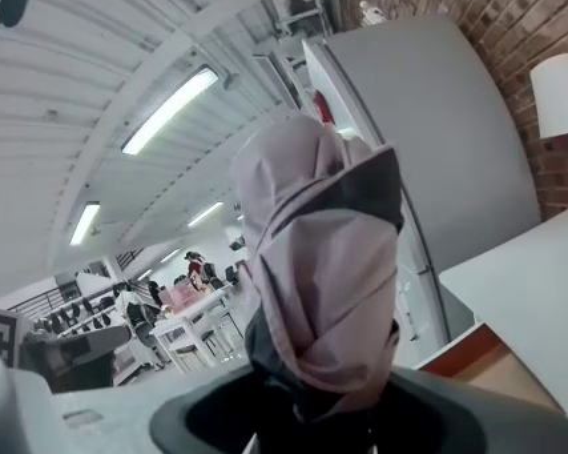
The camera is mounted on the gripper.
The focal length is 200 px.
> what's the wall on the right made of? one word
Brick
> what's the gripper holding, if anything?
a bunched pinkish-grey and dark cloth
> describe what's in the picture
A tilted wide-angle view of a bundle of pinkish-grey and dark cloth held up close, with a grey fridge-like appliance, a brick wall and a bright room with white tables and people behind it.
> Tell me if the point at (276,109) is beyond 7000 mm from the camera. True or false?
false
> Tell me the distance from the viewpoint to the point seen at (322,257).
about 70 mm
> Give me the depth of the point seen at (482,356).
about 283 mm
